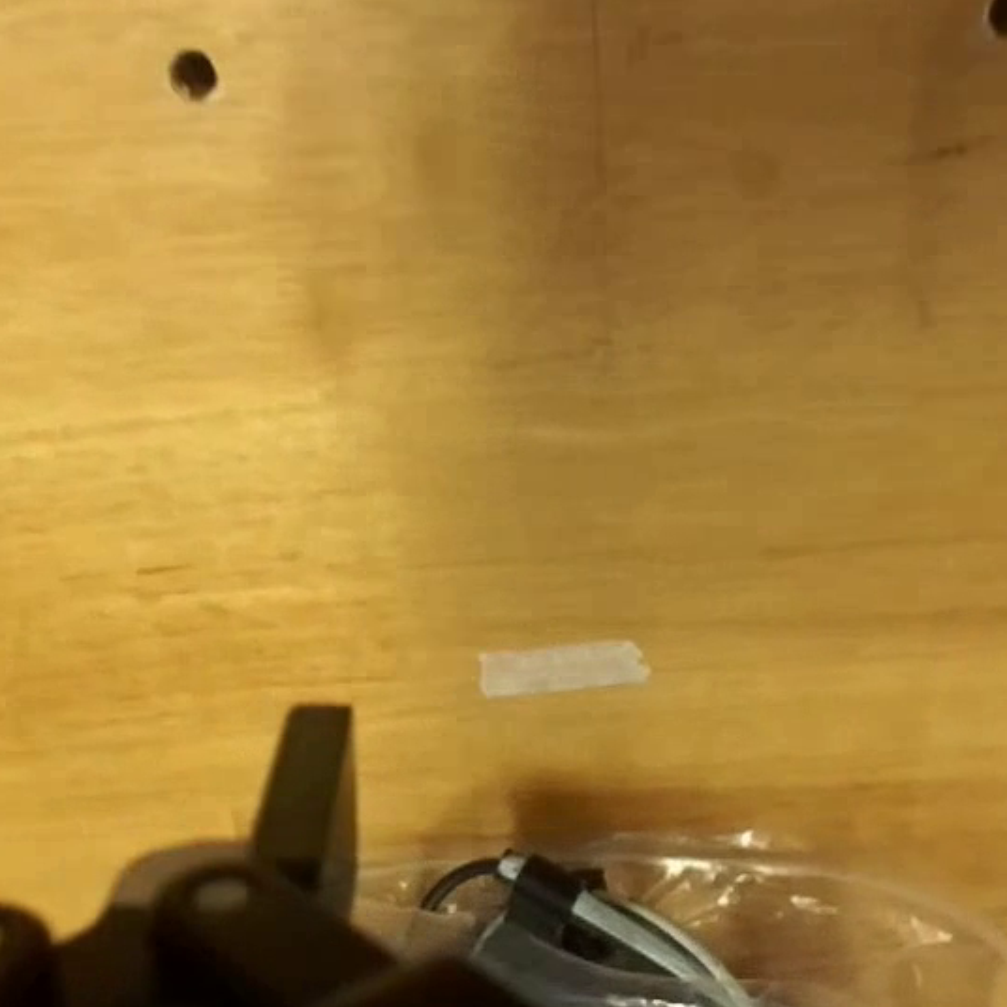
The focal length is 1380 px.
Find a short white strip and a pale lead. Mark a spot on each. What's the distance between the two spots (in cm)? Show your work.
Short white strip: at (564, 667), depth ≈ 33.2 cm
Pale lead: at (684, 951), depth ≈ 33.3 cm
Difference across the image ≈ 7.4 cm
Depth difference = 33.3 - 33.2 = 0.1 cm
Straight-line distance = √(difference across the image² + depth difference²) = √(7.4² + 0.1²) = 7.4 cm
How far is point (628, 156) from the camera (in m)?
0.273
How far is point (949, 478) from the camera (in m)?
0.304
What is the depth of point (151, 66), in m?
0.269
